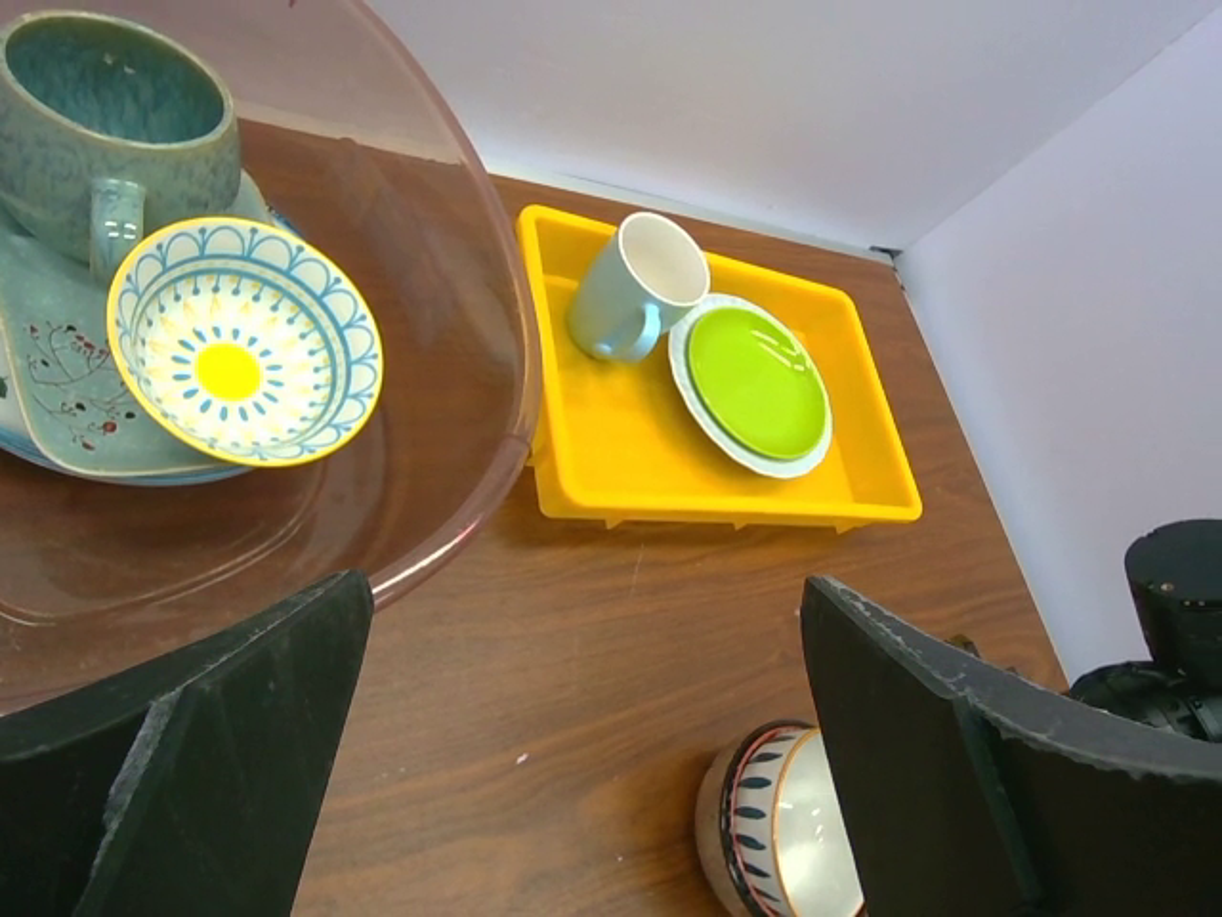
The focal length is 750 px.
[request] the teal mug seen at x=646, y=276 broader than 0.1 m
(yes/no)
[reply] no
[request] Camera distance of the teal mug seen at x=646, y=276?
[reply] ~0.565 m
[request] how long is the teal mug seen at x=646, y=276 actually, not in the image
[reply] ~0.119 m
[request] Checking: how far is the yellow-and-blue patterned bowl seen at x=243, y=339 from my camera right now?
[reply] ~0.382 m
